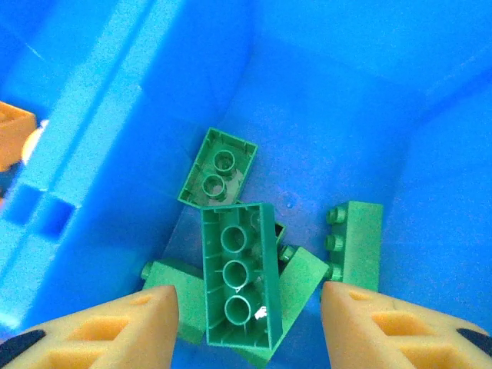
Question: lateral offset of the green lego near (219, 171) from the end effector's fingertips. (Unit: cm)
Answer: 1.7 left

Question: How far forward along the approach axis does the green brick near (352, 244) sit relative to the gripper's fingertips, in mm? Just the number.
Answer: 62

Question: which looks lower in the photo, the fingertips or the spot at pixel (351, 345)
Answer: the spot at pixel (351, 345)

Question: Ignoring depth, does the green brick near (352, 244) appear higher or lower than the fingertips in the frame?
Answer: higher

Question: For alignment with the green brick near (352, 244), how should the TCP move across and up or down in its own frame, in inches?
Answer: 2.2 right, 1.0 down

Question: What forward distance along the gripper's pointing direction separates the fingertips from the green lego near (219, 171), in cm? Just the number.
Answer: 9.1

